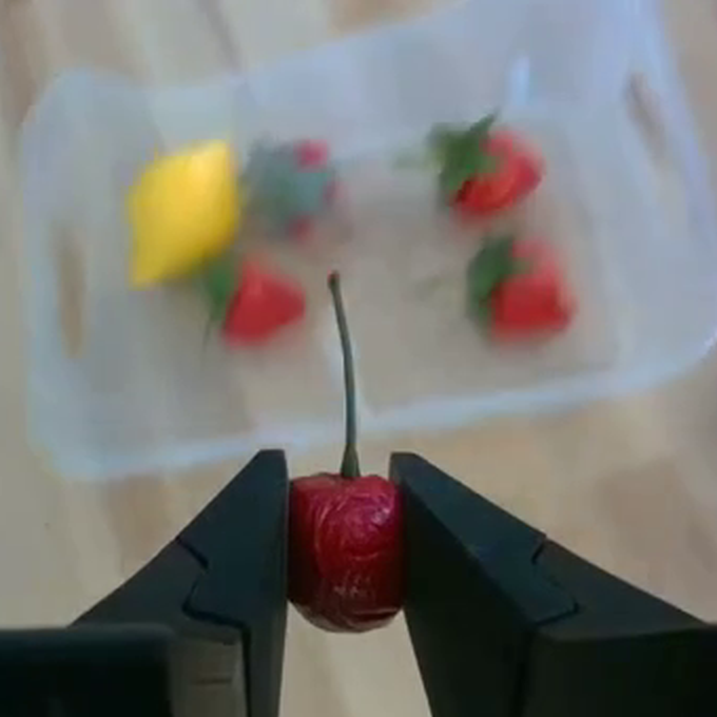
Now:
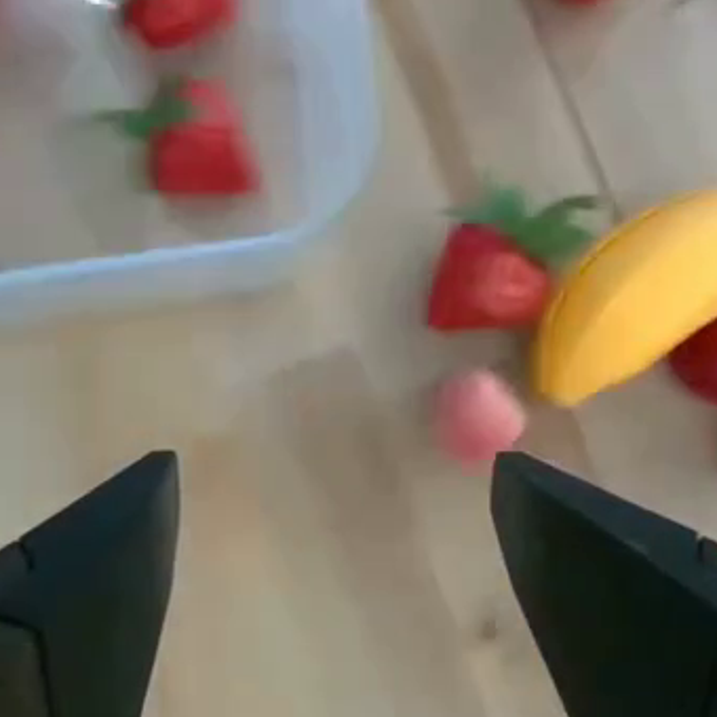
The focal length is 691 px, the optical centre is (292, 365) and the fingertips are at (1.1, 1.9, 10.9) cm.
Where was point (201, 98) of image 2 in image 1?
[530, 259]
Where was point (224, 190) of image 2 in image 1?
[549, 333]
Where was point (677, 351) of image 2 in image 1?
out of view
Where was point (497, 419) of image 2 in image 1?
out of view
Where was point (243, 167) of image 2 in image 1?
[566, 313]
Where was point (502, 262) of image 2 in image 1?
out of view
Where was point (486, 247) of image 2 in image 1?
out of view
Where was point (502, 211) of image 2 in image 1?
out of view
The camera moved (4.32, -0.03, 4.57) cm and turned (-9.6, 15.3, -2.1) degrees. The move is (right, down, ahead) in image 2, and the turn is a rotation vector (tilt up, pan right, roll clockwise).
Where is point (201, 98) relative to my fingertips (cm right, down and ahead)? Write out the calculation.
Same point in image 1: (530, 259)
Lens distortion: small
Corrected for the turn = (530, 259) rotated by (9.6, -15.3, 2.1) degrees = (347, 150)
Parallax in x = 347 − 201 = 146 px
Pixels from centre = 347 − 292 = 55 px
Depth = (focal length × move right − pixels from centre × move ahead) / parallax = (691 × 4.32 − 55 × 4.57) / 146 = (2985.12 − 251.35) / 146 = 2733.77 / 146 = 18.7 cm
Right of the camera = (x − centre x) × depth / focal length = (201 − 292) × 18.7 / 691 = -2.5 cm
Down from the camera = (y − centre y) × depth / focal length = (98 − 365) × 18.7 / 691 = -7.2 cm
Offset = (right, down, depth) − fingertips = (-2.5, -7.2, 18.7) − (1.1, 1.9, 10.9) = (-3.6, -9.1, 7.8) cm
Is that point where the fingertips would close? no
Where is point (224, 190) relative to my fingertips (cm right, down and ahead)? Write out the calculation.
Same point in image 1: (549, 333)
Lens distortion: small
Corrected for the turn = (549, 333) rotated by (9.6, -15.3, 2.1) degrees = (359, 226)
Parallax in x = 359 − 224 = 135 px
Pixels from centre = 359 − 292 = 67 px
Depth = (focal length × move right − pixels from centre × move ahead) / parallax = (691 × 4.32 − 67 × 4.57) / 135 = (2985.12 − 306.19) / 135 = 2678.93 / 135 = 19.8 cm
Right of the camera = (x − centre x) × depth / focal length = (224 − 292) × 19.8 / 691 = -1.9 cm
Down from the camera = (y − centre y) × depth / focal length = (190 − 365) × 19.8 / 691 = -5.0 cm
Offset = (right, down, depth) − fingertips = (-1.9, -5.0, 19.8) − (1.1, 1.9, 10.9) = (-3.0, -6.9, 8.9) cm
Is that point where the fingertips would close? no
